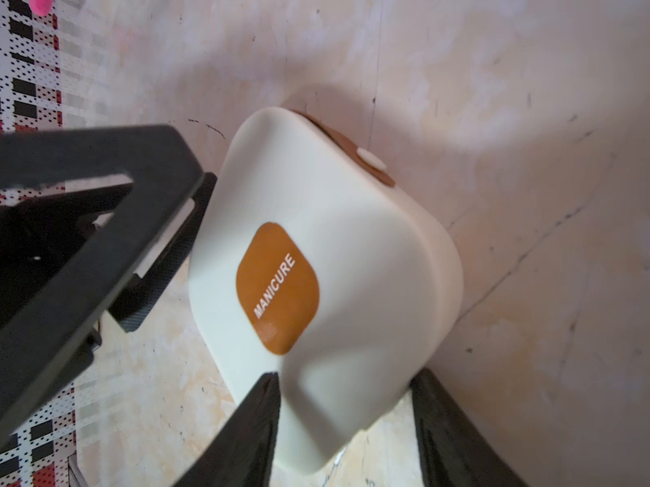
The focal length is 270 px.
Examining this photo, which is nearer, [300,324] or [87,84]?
[300,324]

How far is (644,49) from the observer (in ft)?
0.195

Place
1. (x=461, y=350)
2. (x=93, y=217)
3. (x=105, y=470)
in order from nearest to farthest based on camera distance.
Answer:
(x=461, y=350)
(x=93, y=217)
(x=105, y=470)

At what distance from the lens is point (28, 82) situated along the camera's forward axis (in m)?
0.441

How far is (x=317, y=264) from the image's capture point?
0.289ft

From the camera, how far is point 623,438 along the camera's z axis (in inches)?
2.54

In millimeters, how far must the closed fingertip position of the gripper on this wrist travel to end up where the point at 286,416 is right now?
21

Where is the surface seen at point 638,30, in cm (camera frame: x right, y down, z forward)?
(7.5, -4.7, 6.0)

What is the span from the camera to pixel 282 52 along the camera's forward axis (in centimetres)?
13.3

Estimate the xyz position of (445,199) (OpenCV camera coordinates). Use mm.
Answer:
(40, -14, 89)

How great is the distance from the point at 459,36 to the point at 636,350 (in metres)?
0.094

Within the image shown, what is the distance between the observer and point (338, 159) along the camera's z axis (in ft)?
0.273

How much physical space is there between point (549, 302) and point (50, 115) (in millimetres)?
664

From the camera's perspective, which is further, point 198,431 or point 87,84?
point 87,84

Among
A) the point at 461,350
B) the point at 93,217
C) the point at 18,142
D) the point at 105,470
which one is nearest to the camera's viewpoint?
the point at 18,142

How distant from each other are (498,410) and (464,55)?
0.341 ft

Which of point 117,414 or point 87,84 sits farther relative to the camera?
point 87,84

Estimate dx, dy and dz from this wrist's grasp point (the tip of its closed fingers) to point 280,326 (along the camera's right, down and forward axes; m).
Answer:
(-0.022, -0.022, 0.003)

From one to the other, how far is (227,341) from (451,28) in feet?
0.444

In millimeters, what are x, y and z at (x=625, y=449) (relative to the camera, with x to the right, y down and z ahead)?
(75, 48, 64)

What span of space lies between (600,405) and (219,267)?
0.431 feet

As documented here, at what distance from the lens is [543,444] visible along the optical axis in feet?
0.245

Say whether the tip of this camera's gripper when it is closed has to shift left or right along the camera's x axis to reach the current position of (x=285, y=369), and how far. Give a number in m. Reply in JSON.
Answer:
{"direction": "left", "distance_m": 0.020}

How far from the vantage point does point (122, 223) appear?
71 mm

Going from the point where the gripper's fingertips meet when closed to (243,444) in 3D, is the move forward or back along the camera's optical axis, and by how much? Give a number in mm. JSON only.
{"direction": "back", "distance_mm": 29}

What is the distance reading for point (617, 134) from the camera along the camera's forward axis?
0.063m
